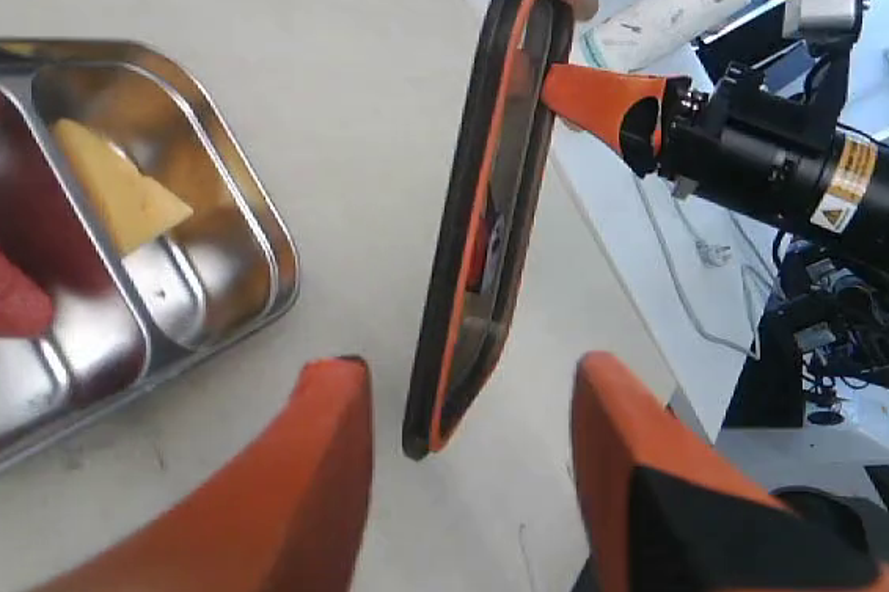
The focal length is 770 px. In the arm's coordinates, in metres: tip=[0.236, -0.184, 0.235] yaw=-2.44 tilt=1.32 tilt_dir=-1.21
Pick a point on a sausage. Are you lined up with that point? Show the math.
Sausage: pixel (7, 305)
Where the gripper would land if it went straight down: below the picture
Error right in the picture ≈ -0.005 m
Error up in the picture ≈ 0.124 m
Picture right, in the arm's axes = (cos(yaw), sin(yaw)) = (cos(-2.44), sin(-2.44)) = (-0.764, -0.645)
Picture up, in the arm's axes = (-sin(yaw), cos(yaw)) = (0.645, -0.764)
Move = error right * picture right + error up * picture up = -0.005 * (-0.764, -0.645) + 0.124 * (0.645, -0.764) = (0.084, -0.092) m
New position = tip + move = (0.236, -0.184) + (0.084, -0.092) = (0.320, -0.276) m
Distance to move = sqrt(0.084^2 + (-0.092)^2) = 0.125 m
Lined up (within 0.02 m)? 0.125 >= 0.02, so no
